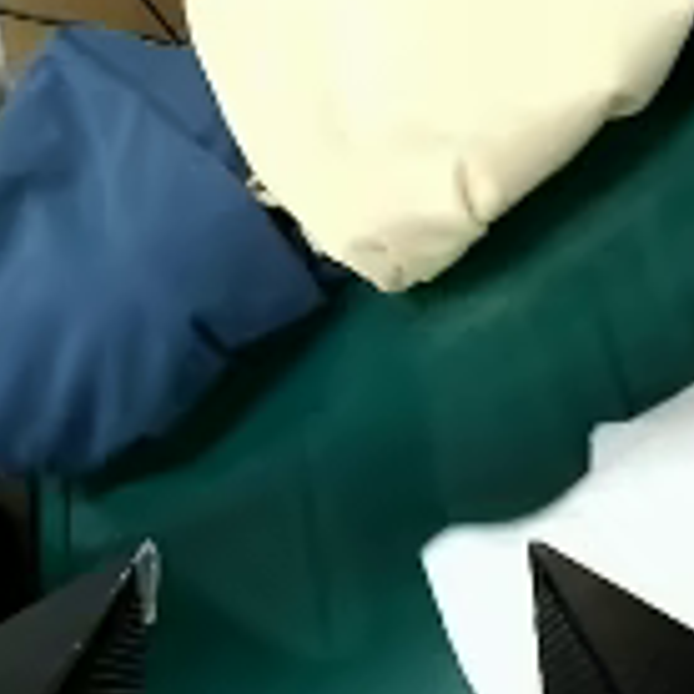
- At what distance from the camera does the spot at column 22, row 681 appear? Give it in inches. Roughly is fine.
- 4 in.
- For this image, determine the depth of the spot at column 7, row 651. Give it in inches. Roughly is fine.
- 5 in.
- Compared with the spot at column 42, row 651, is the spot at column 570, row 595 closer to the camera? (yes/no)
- No.
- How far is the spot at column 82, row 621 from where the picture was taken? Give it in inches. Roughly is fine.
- 5 in.
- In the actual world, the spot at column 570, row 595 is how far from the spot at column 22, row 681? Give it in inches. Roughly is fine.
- 3 in.
